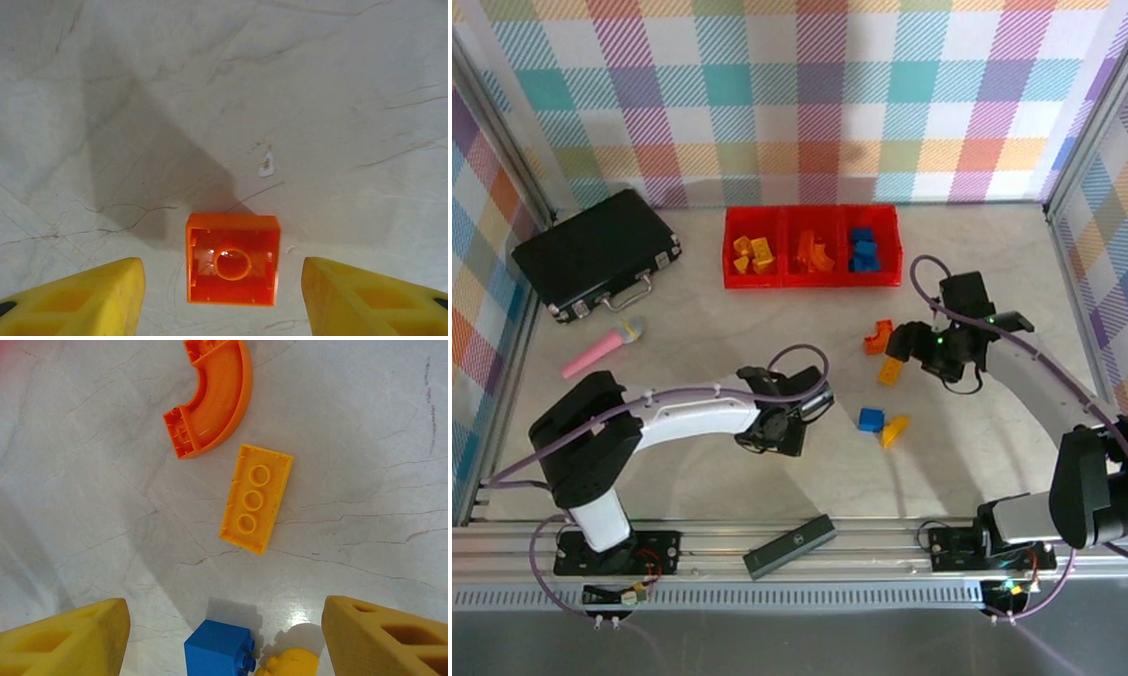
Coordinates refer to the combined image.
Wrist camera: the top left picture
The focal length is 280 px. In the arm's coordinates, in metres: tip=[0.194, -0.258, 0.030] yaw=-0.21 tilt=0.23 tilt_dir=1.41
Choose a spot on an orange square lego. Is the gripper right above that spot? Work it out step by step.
Orange square lego: pixel (232, 260)
Spot straight below the gripper: (222, 264)
Gap right in the picture ≈ 0.004 m
Gap up in the picture ≈ 0.001 m
Picture right, in the arm's axes = (cos(yaw), sin(yaw)) = (cos(-0.21), sin(-0.21)) = (0.978, -0.208)
Picture up, in the arm's axes = (-sin(yaw), cos(yaw)) = (0.208, 0.978)
Move = gap right · picture right + gap up · picture up = 0.004 · (0.978, -0.208) + 0.001 · (0.208, 0.978) = (0.004, 0.000) m
Target = tip + move = (0.194, -0.258) + (0.004, 0.000) = (0.198, -0.258) m
Length of the move = √(0.004² + 0.000²) = 0.004 m
Lined up (within 0.02 m)? 0.004 < 0.02, so yes
